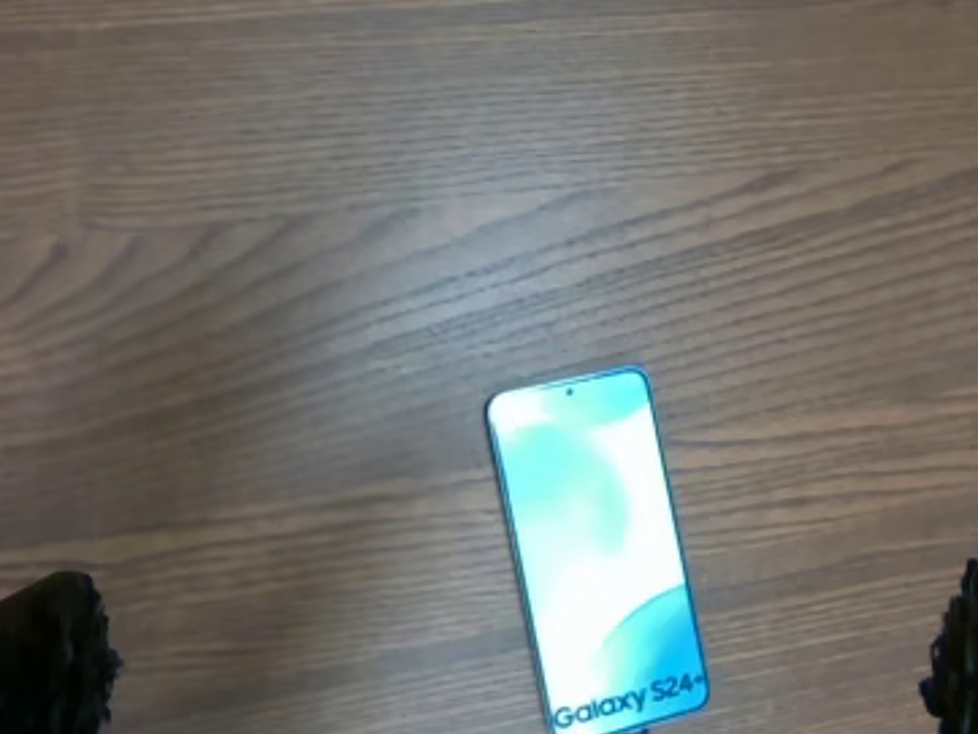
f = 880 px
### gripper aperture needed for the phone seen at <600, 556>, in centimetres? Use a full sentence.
A gripper closing on the phone seen at <600, 556> needs an opening of about 7.4 cm.

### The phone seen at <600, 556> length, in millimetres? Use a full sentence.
Along its longest axis, the phone seen at <600, 556> measures 158 mm.

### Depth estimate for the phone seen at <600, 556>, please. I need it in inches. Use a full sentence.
The distance from the camera to the phone seen at <600, 556> is 15.4 in.

